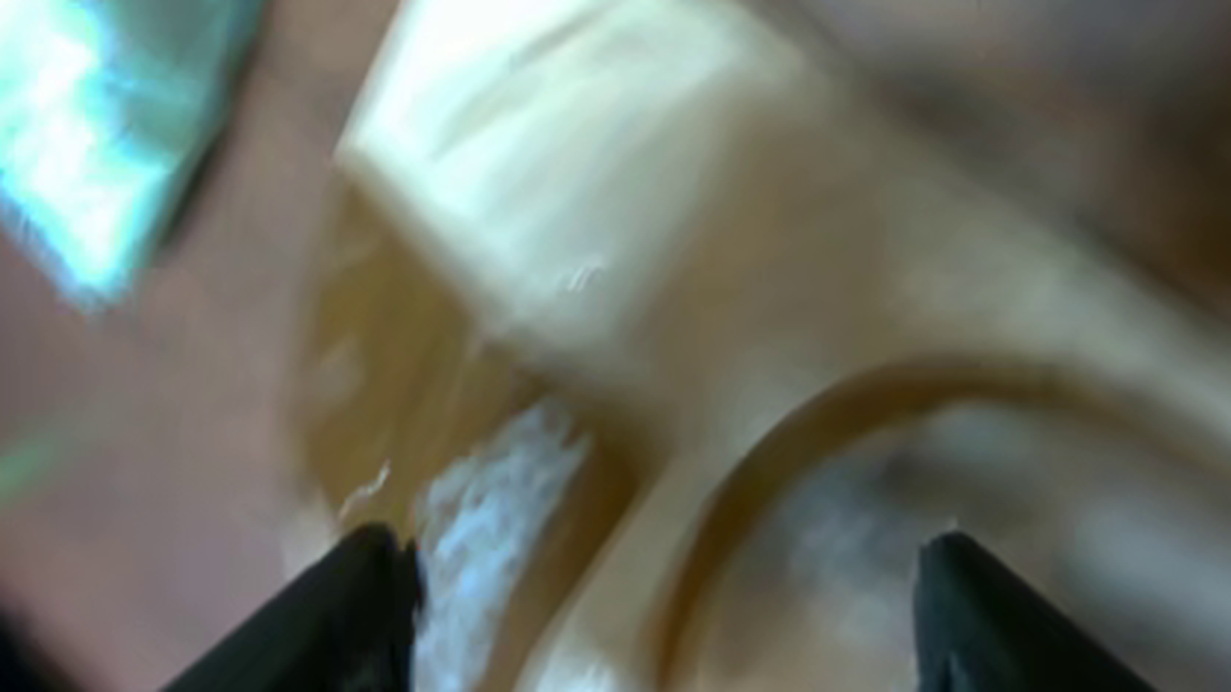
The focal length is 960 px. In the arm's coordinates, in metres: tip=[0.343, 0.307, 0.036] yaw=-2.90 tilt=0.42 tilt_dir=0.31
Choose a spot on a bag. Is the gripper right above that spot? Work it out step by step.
Bag: pixel (728, 292)
Spot straight below the gripper: (773, 436)
Error right in the picture ≈ -0.009 m
Error up in the picture ≈ 0.015 m
Picture right, in the arm's axes = (cos(yaw), sin(yaw)) = (cos(-2.90), sin(-2.90)) = (-0.971, -0.239)
Picture up, in the arm's axes = (-sin(yaw), cos(yaw)) = (0.239, -0.971)
Move = error right · picture right + error up · picture up = -0.009 · (-0.971, -0.239) + 0.015 · (0.239, -0.971) = (0.012, -0.012) m
Goal = tip + move = (0.343, 0.307) + (0.012, -0.012) = (0.355, 0.295) m
Distance to move = √(0.012² + (-0.012)²) = 0.017 m
Lined up (within 0.02 m)? 0.017 < 0.02, so yes
